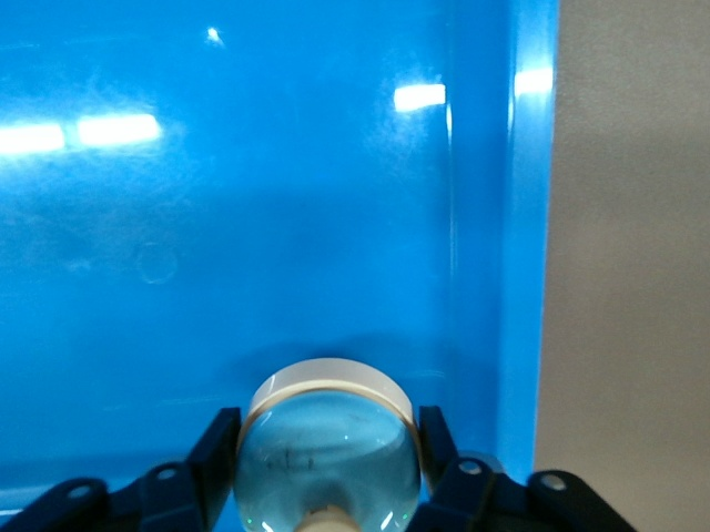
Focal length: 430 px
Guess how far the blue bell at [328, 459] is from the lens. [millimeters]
The estimated depth of the blue bell at [328, 459] from the camera is 118 mm.

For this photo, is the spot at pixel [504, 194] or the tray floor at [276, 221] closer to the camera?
In the depth comparison of the spot at pixel [504, 194] and the tray floor at [276, 221], the closer one is the spot at pixel [504, 194].

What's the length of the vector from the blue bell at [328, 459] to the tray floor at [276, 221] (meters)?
A straight line from the blue bell at [328, 459] to the tray floor at [276, 221] would be 0.086 m long.

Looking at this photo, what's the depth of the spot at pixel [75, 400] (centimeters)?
Seen from the camera, the spot at pixel [75, 400] lies at a depth of 17.9 cm.

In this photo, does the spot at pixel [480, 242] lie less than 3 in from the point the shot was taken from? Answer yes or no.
No

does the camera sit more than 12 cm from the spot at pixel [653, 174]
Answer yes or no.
Yes

